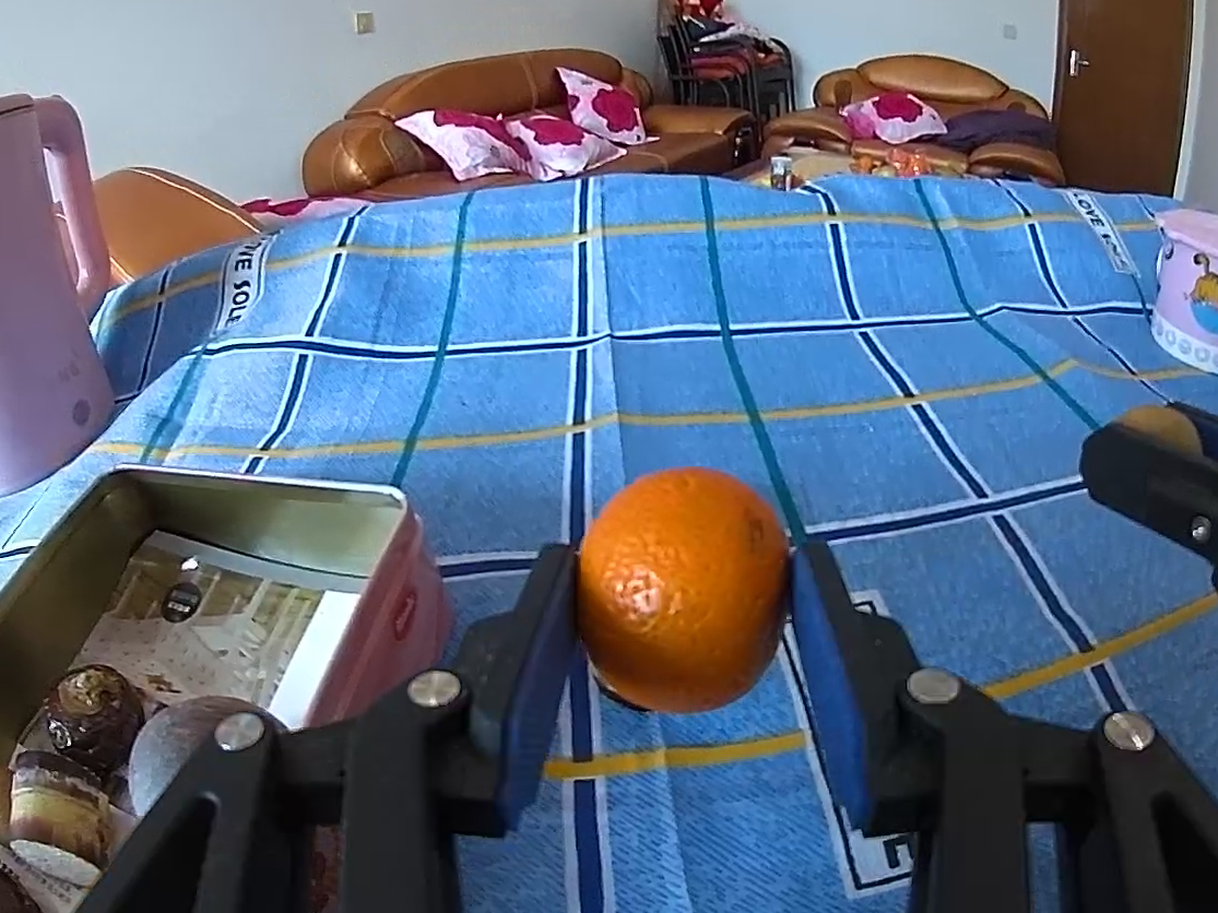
The real-world width of the large round orange is close to 0.035 m.
Given the blue checked cloth and the large round orange, the farther one from the lens is the blue checked cloth.
